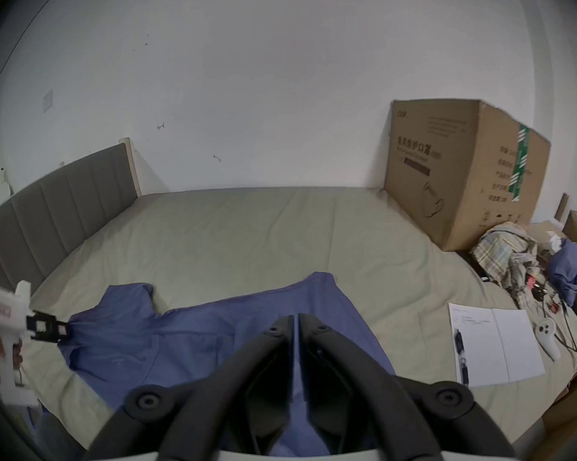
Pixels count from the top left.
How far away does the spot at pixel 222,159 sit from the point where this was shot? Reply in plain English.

103.3 centimetres from the camera.

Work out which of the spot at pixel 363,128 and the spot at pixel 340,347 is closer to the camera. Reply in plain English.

The spot at pixel 340,347, I think.

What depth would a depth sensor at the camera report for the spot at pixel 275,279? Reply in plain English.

The camera is 49.1 centimetres from the spot at pixel 275,279.

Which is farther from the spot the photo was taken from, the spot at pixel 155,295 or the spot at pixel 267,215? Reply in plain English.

It would be the spot at pixel 267,215.

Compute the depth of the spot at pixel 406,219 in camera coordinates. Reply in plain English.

Depth: 74.8 centimetres.

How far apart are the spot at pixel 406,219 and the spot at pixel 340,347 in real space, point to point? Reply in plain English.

My estimate is 82.1 centimetres.

